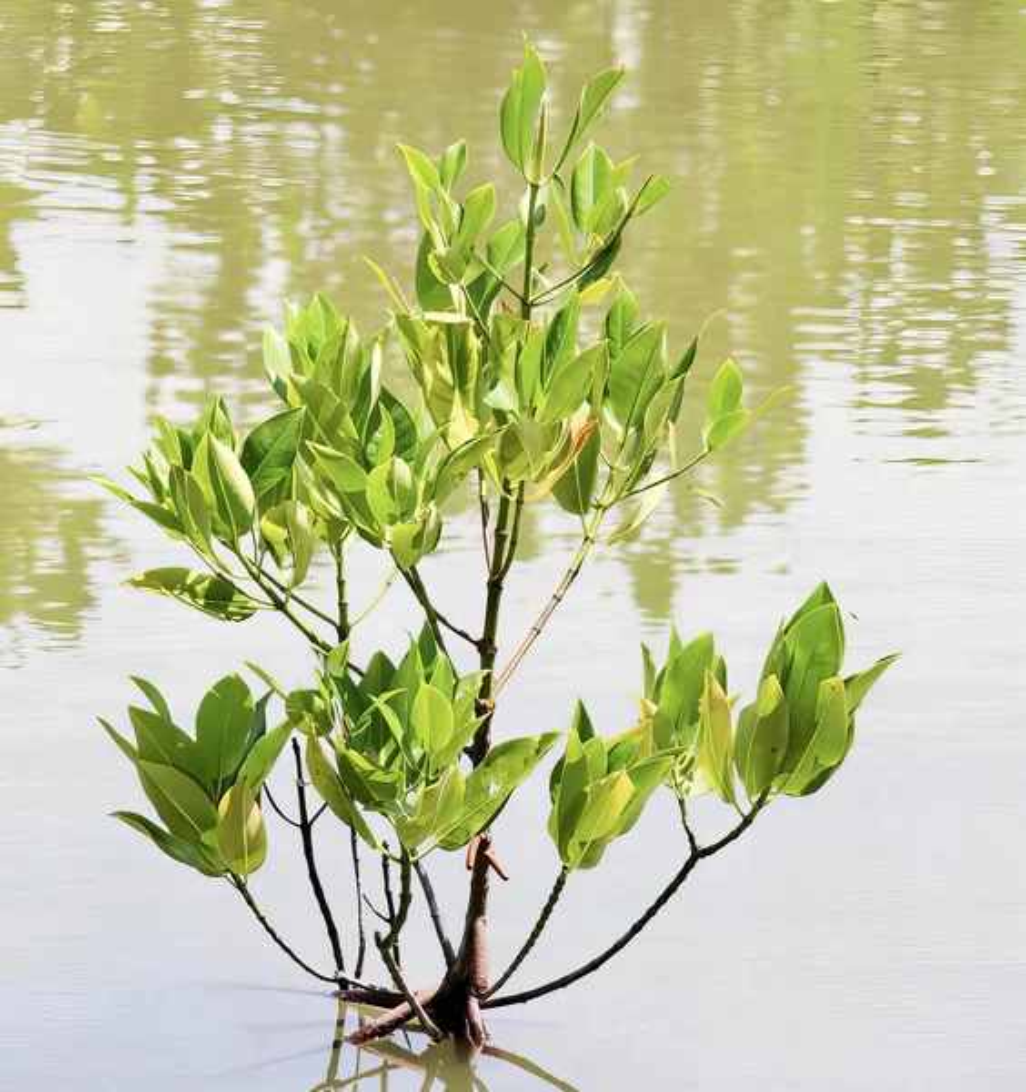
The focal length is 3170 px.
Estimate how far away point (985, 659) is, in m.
3.056
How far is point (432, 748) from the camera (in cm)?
206.0
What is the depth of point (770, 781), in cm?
215.4
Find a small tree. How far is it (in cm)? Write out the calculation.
Location: (395, 490)
Endpoints: (388, 1029), (533, 53)
Size in the image = √((533 − 388)² + (1029 − 53)²) = 987 px
Real size ≈ 67.1 cm
Distance = focal length × real size / size in the image = 3170 × 67.1 / 987 = 215.5 cm
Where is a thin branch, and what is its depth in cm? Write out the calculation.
Location: (637, 925)
Endpoints: (484, 1005), (764, 801)
Size in the image = √((764 − 484)² + (1005 − 801)²) = 346 px
Real size ≈ 24.4 cm
Distance = focal length × real size / size in the image = 3170 × 24.4 / 346 = 223.5 cm
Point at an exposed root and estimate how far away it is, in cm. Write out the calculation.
Location: (437, 1009)
Endpoints: (342, 996), (481, 1016)
Size in the image = √((481 − 342)² + (1016 − 996)²) = 140 px
Real size ≈ 10.2 cm
Distance = focal length × real size / size in the image = 3170 × 10.2 / 140 = 231.0 cm
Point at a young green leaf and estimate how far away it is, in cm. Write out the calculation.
Location: (201, 592)
Endpoints: (133, 577), (262, 608)
Size in the image = √((262 − 133)² + (608 − 577)²) = 133 px
Real size ≈ 9.2 cm
Distance = focal length × real size / size in the image = 3170 × 9.2 / 133 = 219.3 cm
